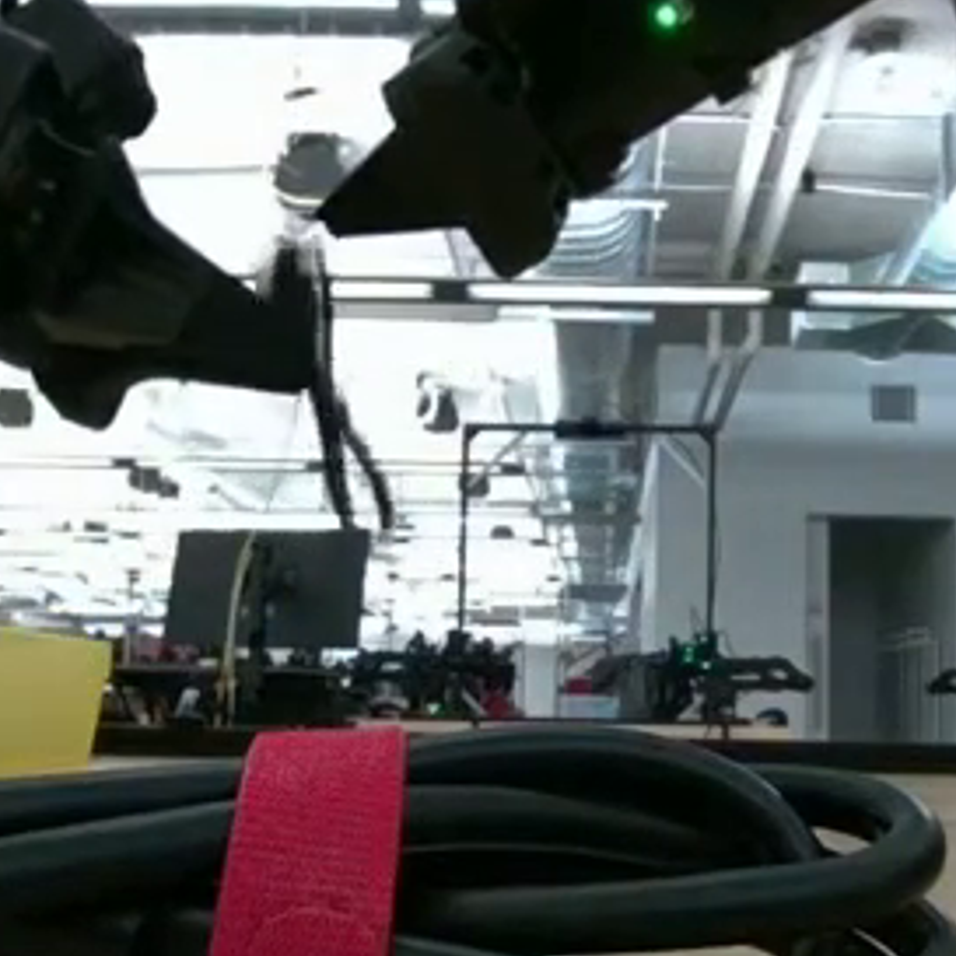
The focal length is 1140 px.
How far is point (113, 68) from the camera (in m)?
0.374
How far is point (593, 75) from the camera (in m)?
0.321
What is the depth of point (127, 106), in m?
0.397
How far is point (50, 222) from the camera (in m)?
0.328
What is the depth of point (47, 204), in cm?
32.7
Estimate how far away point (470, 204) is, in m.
0.282
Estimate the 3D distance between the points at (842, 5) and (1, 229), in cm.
24.8
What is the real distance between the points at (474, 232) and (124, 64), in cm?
17.7
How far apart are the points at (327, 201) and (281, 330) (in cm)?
4.8
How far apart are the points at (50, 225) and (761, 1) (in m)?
0.210
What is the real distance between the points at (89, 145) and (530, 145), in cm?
20.3
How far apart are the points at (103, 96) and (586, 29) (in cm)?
17.4
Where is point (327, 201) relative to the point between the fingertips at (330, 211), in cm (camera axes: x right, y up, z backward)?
0.1, 0.1, 0.8
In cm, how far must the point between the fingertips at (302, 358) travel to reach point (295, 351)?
1.8
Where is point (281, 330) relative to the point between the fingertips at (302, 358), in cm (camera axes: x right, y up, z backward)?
-0.2, 0.5, 2.0
